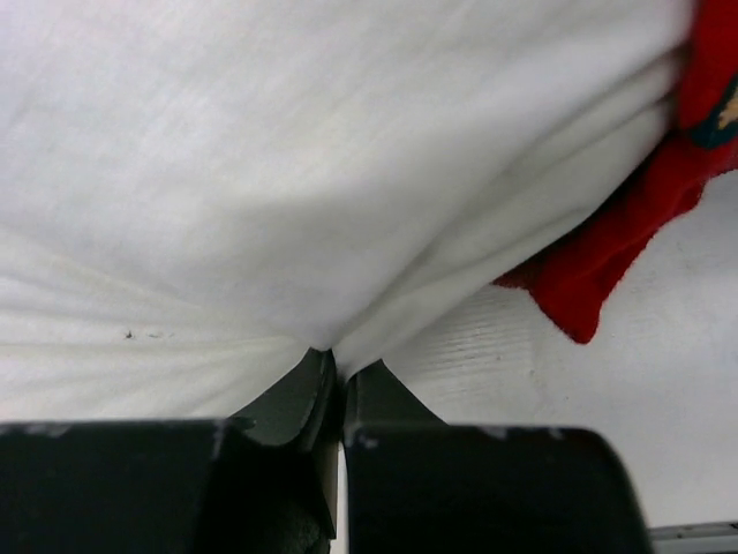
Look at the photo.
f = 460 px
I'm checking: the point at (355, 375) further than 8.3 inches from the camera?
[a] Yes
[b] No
[b] No
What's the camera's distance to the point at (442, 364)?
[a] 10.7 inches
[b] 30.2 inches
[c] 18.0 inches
[a] 10.7 inches
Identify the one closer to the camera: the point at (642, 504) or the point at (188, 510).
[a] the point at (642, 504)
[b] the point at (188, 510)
[b] the point at (188, 510)
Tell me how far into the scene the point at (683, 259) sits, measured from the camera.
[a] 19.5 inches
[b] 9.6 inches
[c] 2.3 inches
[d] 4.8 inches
[b] 9.6 inches
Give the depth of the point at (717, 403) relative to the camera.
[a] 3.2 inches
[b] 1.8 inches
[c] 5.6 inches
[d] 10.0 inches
[d] 10.0 inches
